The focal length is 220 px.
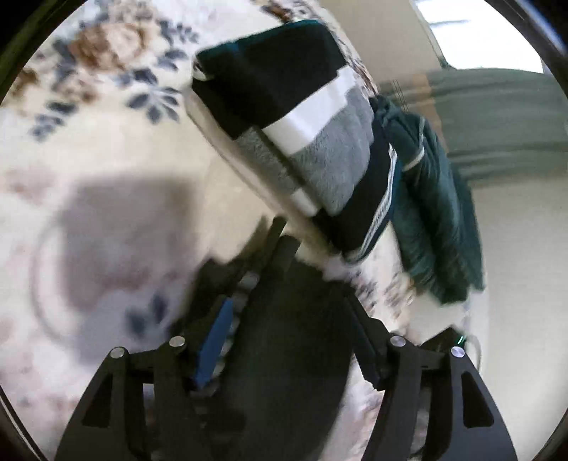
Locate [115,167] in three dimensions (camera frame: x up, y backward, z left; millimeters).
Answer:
(55, -124, 133)

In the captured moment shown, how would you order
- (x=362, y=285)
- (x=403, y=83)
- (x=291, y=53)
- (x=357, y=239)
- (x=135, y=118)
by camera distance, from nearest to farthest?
(x=135, y=118)
(x=291, y=53)
(x=357, y=239)
(x=362, y=285)
(x=403, y=83)

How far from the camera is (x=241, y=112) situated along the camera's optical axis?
177 mm

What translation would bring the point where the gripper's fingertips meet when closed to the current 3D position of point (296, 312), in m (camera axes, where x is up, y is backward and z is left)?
(-0.059, -0.130, -0.012)

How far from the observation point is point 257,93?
160mm

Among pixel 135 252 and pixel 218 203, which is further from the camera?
pixel 218 203

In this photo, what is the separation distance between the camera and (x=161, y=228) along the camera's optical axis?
15.6 centimetres

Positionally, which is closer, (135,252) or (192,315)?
(135,252)

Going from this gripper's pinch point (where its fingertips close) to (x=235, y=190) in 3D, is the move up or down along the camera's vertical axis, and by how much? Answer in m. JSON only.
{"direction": "up", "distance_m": 0.085}

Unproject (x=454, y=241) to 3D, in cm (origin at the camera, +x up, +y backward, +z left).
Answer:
(-1.2, -58.5, -57.7)

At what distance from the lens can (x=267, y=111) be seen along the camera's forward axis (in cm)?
17.0

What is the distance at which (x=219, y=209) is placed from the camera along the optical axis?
0.667 ft

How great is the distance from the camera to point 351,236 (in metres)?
0.265

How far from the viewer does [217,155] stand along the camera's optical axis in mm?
203

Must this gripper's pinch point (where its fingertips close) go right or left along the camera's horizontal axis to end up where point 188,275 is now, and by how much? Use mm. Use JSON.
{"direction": "left", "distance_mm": 85}

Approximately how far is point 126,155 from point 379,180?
12.23 inches

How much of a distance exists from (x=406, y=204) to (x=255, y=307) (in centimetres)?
56.4

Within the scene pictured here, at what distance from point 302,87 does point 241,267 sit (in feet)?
0.638

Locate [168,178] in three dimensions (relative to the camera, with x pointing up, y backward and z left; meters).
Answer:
(0.051, -0.162, 0.102)

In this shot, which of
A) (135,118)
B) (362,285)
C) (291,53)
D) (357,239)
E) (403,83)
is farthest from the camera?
(403,83)

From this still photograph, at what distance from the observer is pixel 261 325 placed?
0.215 meters

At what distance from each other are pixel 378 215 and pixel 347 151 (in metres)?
0.104

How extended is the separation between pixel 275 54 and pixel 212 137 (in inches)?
4.25

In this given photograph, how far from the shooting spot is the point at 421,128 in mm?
544

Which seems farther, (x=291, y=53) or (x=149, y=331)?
(x=291, y=53)

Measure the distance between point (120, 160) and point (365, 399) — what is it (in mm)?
702

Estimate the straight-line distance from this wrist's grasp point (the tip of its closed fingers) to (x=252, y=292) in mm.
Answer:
93
